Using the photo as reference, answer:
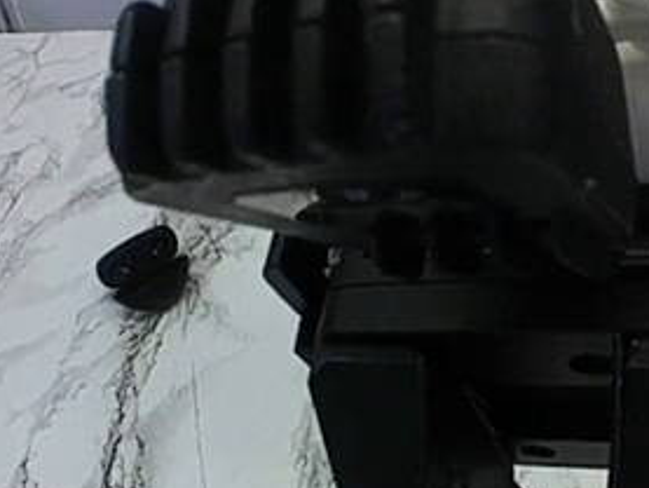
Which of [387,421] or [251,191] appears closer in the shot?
[251,191]

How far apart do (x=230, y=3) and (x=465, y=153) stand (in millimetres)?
19

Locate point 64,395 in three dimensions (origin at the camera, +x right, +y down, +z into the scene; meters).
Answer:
(-0.140, 0.075, 0.403)

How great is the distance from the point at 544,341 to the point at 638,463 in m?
0.023

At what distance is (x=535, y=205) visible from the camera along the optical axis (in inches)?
2.71

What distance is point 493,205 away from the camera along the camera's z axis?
7.0cm

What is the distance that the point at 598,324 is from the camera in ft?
0.350

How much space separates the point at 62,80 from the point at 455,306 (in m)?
0.600

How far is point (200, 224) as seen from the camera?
0.482m

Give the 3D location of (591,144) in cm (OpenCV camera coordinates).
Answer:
(2.2, -0.9, 6.3)

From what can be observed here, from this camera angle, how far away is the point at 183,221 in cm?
48.6

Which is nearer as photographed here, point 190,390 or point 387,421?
point 387,421

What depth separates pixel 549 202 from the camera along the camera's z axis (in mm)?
67

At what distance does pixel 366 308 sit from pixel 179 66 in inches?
3.05

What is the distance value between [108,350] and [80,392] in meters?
0.029

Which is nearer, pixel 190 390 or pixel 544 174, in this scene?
pixel 544 174

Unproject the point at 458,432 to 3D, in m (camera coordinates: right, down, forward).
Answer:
(0.022, 0.031, 0.127)

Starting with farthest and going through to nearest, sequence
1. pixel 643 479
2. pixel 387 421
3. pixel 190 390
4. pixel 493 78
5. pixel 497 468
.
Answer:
pixel 190 390
pixel 497 468
pixel 387 421
pixel 643 479
pixel 493 78

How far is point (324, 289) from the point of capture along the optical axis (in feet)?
0.468

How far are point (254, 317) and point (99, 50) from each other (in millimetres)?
369

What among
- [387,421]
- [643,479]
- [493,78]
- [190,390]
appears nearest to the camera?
[493,78]

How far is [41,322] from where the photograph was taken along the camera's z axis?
445 mm

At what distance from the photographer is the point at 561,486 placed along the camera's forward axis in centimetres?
32.4
